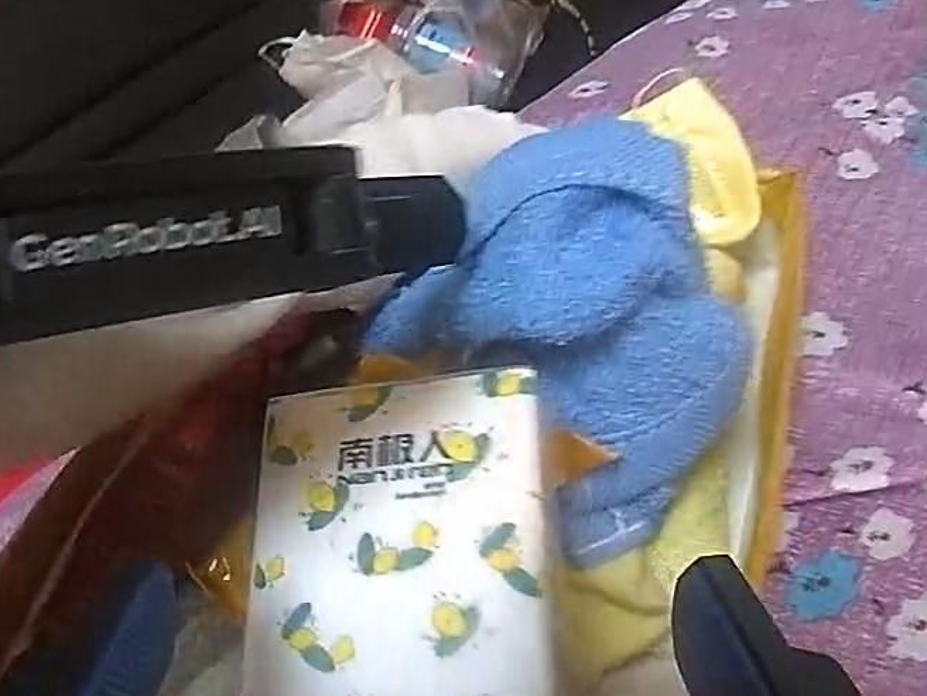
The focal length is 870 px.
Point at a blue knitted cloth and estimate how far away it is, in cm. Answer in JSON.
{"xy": [578, 273], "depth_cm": 17.2}
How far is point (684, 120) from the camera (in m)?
0.283
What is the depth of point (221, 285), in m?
0.104
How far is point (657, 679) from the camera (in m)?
0.194
